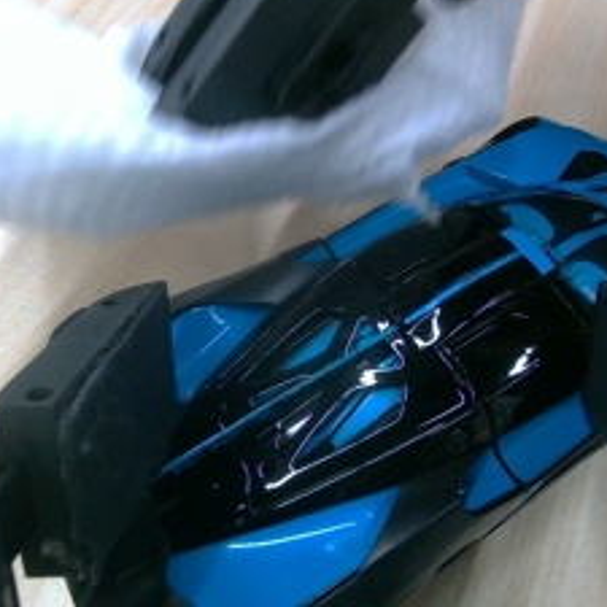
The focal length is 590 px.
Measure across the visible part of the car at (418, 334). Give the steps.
True size: about 5.8 cm
Endpoints: (361, 220), (510, 514)
Apparent size = sqrt((510 - 361)^2 + (514 - 220)^2) = 330 px
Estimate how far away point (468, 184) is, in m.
0.121
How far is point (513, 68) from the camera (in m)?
0.187
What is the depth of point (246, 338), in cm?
9.7
